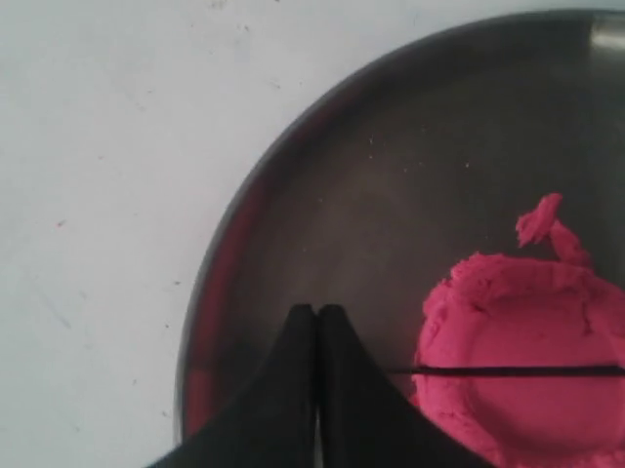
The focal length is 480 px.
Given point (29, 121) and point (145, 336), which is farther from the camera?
point (29, 121)

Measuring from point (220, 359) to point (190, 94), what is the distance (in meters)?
0.116

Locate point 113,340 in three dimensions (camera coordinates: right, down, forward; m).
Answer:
(-0.073, 0.047, 0.178)

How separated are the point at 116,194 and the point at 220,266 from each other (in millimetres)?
62

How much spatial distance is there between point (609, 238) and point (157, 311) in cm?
16.3

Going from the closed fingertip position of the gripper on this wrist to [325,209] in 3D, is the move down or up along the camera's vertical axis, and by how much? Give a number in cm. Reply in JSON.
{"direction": "up", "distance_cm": 3.3}

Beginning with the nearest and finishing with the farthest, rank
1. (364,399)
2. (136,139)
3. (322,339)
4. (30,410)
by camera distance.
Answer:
(364,399), (322,339), (30,410), (136,139)

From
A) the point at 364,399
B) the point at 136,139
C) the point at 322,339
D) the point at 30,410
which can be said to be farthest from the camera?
the point at 136,139

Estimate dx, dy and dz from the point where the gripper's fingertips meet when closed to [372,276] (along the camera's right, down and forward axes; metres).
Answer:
(0.020, -0.009, 0.053)

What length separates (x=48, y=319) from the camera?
0.184 meters

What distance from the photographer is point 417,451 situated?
6.2cm

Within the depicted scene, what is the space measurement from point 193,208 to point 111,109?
64 millimetres

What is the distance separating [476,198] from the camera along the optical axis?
0.178m

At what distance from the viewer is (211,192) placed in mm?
195

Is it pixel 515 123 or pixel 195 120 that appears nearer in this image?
pixel 515 123

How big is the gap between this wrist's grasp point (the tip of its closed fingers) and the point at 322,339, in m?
0.024

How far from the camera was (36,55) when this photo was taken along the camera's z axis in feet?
0.757

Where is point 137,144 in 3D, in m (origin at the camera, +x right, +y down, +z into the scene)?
(-0.075, -0.029, 0.207)

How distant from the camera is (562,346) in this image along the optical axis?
148mm

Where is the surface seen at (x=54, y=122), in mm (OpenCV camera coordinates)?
(-114, -40, 216)

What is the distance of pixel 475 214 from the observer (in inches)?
6.94

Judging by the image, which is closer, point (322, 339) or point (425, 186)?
point (322, 339)

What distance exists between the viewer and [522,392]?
0.142 meters

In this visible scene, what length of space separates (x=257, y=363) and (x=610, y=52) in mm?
175

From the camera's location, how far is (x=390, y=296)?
16.9 cm

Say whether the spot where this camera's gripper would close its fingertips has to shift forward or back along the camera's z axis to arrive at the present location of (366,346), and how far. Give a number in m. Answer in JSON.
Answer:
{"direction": "forward", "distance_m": 0.045}

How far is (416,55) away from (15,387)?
194mm
